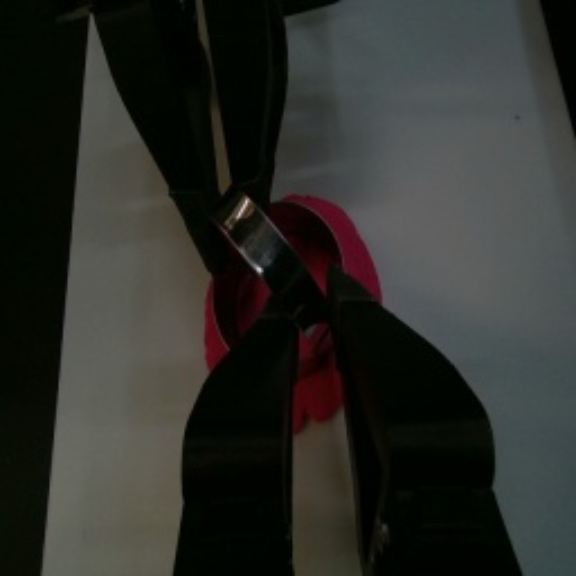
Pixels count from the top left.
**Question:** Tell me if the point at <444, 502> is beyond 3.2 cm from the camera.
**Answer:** Yes

